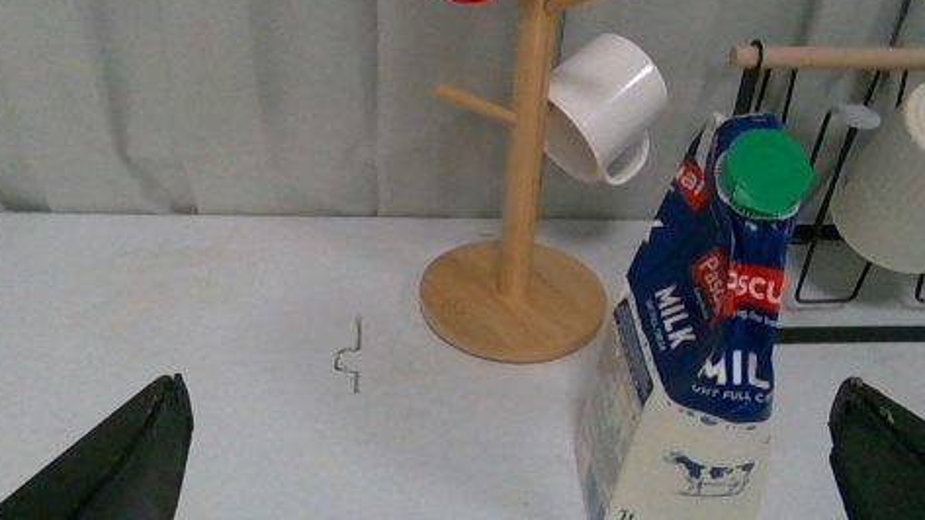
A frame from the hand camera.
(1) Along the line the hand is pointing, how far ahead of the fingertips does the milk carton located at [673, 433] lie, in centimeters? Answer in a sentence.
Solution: Moving straight along its axis, the tool tip reaches the level of the milk carton located at [673, 433] after 15.0 centimeters.
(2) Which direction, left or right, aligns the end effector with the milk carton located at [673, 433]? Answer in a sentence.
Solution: The lateral correction needed for the milk carton located at [673, 433] is to the right.
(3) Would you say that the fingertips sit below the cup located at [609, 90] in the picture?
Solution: Yes.
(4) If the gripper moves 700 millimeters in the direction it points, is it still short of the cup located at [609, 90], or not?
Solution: no
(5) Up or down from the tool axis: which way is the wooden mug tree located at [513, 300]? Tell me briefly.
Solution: It's down.
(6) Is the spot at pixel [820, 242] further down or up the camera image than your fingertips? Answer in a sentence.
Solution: The spot at pixel [820, 242] is further up in the camera image.
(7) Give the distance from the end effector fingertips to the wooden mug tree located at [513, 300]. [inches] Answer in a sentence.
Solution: The gap between the jaw tips and the wooden mug tree located at [513, 300] is about 16.5 inches.
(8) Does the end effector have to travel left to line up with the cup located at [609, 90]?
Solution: no
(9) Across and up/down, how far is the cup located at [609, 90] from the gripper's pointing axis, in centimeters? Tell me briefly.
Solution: It's 10.1 centimeters right and 9.5 centimeters down.
